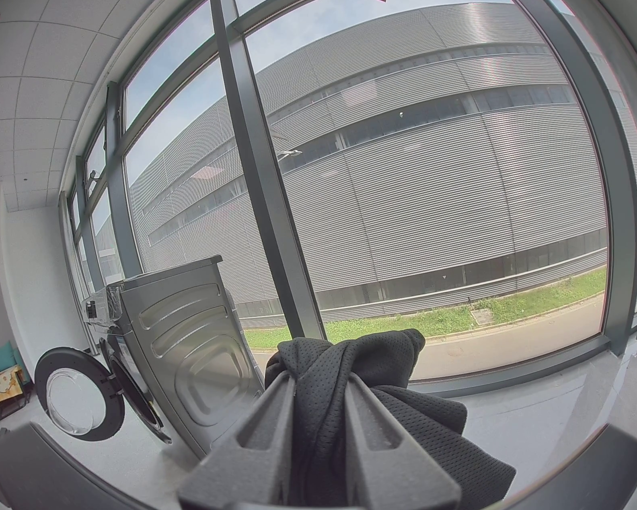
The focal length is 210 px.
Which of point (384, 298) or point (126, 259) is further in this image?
point (126, 259)

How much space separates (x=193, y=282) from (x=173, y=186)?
0.905 metres

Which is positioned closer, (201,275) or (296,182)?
(201,275)

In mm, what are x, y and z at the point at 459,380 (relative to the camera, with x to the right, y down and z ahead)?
(639, 560, 740)

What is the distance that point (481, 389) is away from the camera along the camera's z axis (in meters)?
0.664

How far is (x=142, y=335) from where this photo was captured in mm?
407

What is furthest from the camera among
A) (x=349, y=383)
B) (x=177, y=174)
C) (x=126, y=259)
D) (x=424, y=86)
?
(x=126, y=259)

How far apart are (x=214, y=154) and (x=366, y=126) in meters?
0.761

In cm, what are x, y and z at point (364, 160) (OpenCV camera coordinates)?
(17.5, -36.1, 75.1)

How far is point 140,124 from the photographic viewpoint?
3.712 feet

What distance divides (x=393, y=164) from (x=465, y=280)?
0.517 m

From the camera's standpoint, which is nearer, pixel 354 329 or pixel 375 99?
pixel 375 99

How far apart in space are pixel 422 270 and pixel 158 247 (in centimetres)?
166.4

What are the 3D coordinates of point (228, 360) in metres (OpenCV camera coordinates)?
(-0.313, 0.367, 0.644)

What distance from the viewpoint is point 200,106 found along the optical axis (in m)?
0.931

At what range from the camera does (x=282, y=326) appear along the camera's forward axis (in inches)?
38.49

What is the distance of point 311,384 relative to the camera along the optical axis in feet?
0.242

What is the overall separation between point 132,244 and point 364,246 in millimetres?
1853

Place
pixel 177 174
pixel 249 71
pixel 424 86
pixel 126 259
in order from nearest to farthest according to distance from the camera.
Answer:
pixel 424 86 < pixel 249 71 < pixel 177 174 < pixel 126 259

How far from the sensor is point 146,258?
4.610 feet

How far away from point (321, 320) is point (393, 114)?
91.4 centimetres

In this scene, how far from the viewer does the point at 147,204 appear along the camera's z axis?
50.12 inches

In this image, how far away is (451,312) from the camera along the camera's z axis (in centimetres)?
74.6
